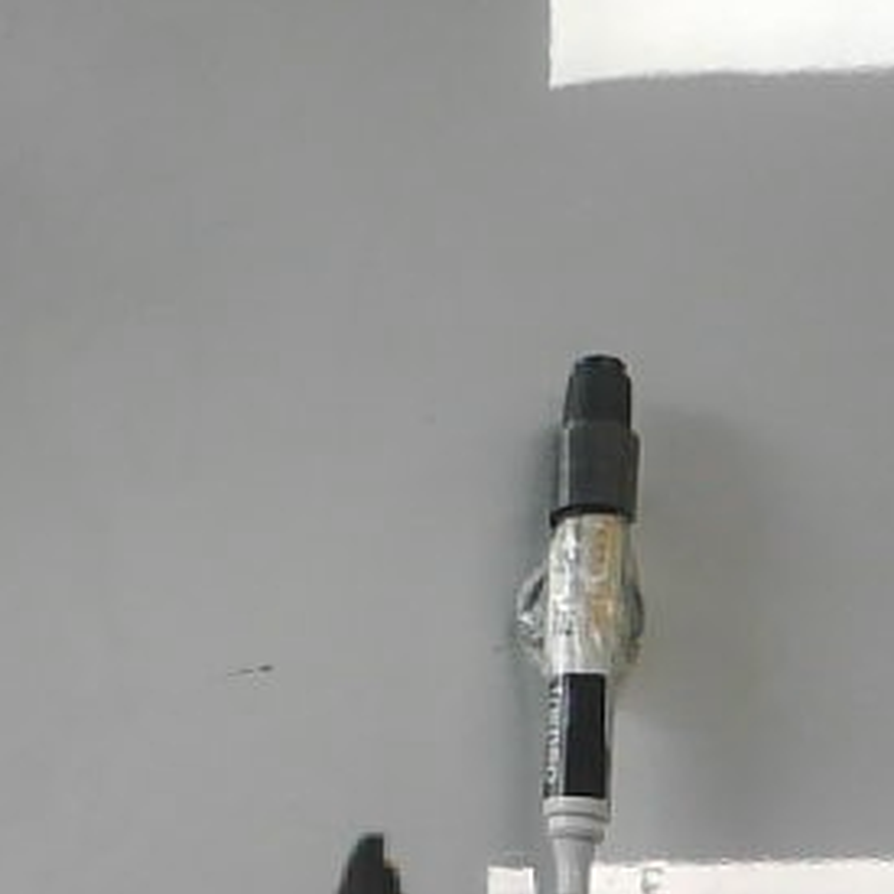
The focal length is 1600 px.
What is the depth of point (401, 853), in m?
0.375
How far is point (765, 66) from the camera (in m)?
0.419
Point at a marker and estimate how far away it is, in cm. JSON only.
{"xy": [586, 580], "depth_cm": 36.2}
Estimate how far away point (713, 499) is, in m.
0.393
